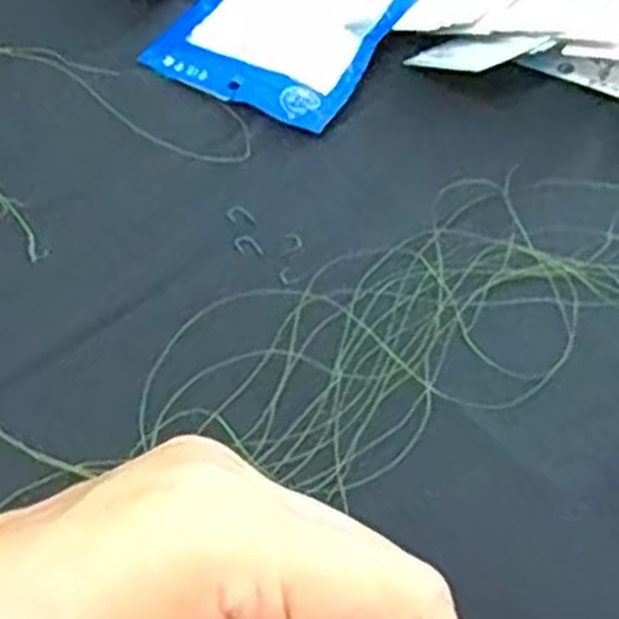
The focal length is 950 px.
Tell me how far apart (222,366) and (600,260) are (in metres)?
0.172

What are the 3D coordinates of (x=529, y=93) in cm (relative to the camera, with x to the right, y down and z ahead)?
(10.7, -10.6, 46.9)

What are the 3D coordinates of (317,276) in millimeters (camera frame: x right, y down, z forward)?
(3, -14, 390)

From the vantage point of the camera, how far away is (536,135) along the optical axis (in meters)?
0.456

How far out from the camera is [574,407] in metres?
0.369

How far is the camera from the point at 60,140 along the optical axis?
1.353ft

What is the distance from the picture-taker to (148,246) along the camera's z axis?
0.387 meters

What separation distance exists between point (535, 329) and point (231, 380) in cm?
12.6

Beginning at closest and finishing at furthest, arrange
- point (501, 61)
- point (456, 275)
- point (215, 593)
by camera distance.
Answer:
point (215, 593), point (456, 275), point (501, 61)

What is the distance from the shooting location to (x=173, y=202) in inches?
15.78

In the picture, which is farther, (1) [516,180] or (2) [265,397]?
(1) [516,180]

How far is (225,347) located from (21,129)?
14.3 cm

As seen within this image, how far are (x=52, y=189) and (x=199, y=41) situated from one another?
4.87 inches

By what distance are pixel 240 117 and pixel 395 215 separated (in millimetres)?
88

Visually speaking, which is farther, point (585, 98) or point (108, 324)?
point (585, 98)

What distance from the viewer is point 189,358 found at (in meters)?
0.357

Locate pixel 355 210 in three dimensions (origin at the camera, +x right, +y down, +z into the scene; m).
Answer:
(0.020, -0.043, 0.415)

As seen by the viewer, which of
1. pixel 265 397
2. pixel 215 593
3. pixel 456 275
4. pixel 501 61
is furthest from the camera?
pixel 501 61

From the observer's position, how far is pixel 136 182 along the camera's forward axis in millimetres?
404

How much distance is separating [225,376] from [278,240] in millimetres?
73

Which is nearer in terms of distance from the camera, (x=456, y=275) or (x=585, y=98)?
(x=456, y=275)

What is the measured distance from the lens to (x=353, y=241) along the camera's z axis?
40.3 cm

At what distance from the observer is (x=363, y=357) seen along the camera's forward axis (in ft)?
1.215
